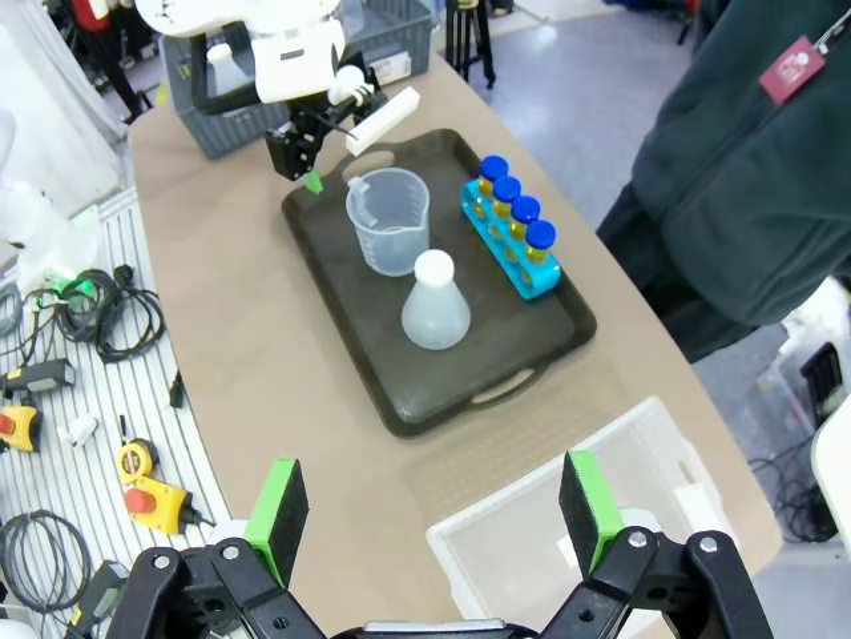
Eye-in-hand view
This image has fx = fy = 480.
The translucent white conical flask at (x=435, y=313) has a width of 6.3 centimetres.
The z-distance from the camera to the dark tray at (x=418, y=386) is 57.4 centimetres.
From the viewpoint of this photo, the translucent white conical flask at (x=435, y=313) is 52.8 centimetres away.
